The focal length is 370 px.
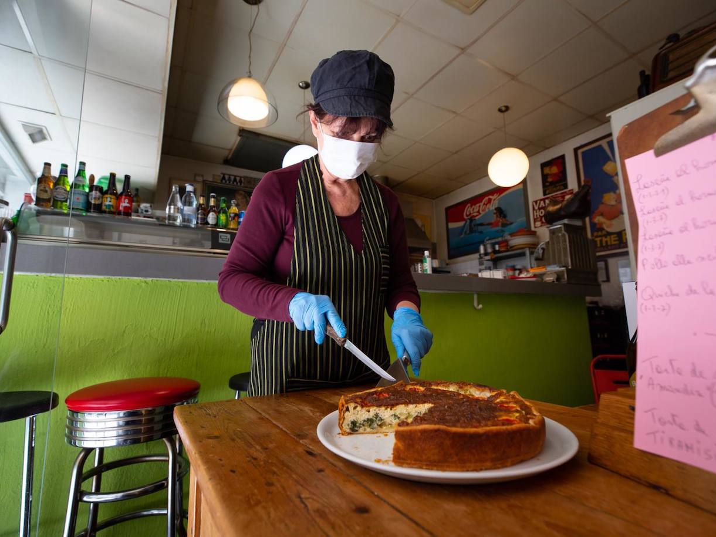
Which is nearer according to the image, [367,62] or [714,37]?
[367,62]

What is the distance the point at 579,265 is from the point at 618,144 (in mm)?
3646

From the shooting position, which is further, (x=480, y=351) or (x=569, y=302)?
(x=569, y=302)

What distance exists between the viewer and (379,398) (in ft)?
2.52

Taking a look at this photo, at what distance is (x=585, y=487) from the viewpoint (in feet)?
1.59

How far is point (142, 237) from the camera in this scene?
341 centimetres

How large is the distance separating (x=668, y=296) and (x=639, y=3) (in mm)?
4129

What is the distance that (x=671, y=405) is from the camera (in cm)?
41

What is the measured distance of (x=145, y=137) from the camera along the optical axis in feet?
12.9

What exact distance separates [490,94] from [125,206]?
418cm

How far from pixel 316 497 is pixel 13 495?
69.7 inches

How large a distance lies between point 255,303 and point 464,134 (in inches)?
192

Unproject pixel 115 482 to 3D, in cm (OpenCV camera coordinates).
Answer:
(-109, 96, 161)

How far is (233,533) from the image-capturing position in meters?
0.38

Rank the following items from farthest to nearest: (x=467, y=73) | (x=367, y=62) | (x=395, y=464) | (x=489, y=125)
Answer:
(x=489, y=125)
(x=467, y=73)
(x=367, y=62)
(x=395, y=464)

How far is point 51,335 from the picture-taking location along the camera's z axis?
1548mm

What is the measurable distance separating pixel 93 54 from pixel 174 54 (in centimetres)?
97

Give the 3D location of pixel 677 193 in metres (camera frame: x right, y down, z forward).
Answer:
(0.34, -0.08, 0.40)

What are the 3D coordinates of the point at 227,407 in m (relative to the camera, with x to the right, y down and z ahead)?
(-0.32, 0.34, 0.88)

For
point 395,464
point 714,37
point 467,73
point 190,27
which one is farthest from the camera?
point 467,73

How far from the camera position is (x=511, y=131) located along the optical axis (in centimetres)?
514

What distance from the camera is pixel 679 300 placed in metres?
0.40

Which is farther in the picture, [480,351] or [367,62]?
[480,351]
